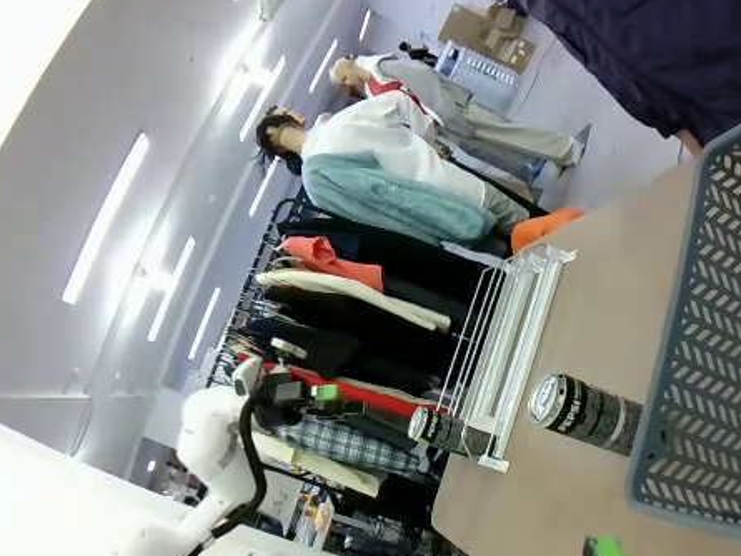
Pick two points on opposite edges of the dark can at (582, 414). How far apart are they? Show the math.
Physical span ≈ 5.1 cm
Edges: (575, 438), (592, 387)
Span in the image = √((592 - 575)² + (438 - 387)²) = 54 px
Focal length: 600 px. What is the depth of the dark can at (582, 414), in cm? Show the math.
Distance from the camera = focal length · physical span / span in the image = 600 · 5.1 / 54 = 56.7 cm
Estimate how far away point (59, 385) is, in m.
3.169
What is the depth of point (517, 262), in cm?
121.7
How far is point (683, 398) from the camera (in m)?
0.418
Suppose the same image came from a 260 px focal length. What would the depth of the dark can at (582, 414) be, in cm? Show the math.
Distance from the camera = focal length · physical span / span in the image = 260 · 5.1 / 54 = 24.6 cm
